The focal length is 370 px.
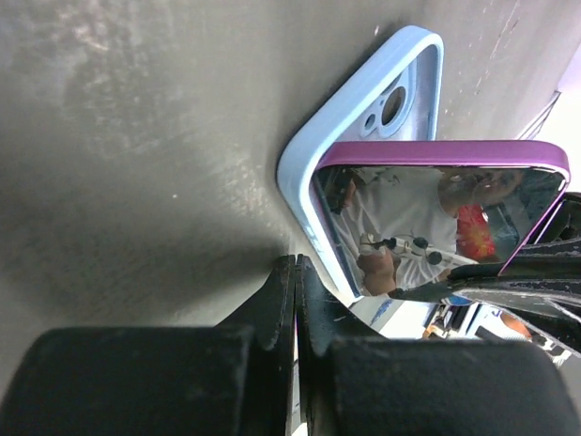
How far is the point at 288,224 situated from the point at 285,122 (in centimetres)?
4.3

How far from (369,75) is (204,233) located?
6.9 centimetres

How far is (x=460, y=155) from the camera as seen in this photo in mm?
102

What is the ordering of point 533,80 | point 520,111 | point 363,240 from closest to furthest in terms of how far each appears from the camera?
point 363,240
point 533,80
point 520,111

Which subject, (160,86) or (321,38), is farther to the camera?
(321,38)

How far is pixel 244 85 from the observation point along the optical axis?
8.7 cm

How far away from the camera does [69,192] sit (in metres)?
0.068

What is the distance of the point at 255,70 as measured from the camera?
8.7cm

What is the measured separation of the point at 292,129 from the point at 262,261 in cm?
5.1

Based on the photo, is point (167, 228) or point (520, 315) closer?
point (167, 228)

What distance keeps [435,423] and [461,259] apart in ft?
0.443

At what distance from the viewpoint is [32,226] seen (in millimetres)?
66

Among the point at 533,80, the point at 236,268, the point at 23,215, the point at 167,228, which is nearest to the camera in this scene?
the point at 23,215

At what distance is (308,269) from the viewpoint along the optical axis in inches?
4.95

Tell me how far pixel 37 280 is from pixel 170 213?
3.0 cm

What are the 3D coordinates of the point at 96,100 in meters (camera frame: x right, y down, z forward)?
(-0.034, -0.020, 0.063)

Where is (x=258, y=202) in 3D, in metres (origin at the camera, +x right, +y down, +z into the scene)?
(-0.010, -0.005, 0.115)

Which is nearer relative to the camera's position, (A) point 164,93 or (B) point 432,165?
(A) point 164,93

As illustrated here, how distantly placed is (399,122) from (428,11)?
4.2 centimetres

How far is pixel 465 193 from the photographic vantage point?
11.2 centimetres

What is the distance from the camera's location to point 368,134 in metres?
0.140

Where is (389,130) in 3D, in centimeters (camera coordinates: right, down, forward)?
(4.2, -3.7, 15.4)

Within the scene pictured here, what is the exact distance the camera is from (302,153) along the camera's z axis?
10.5 centimetres
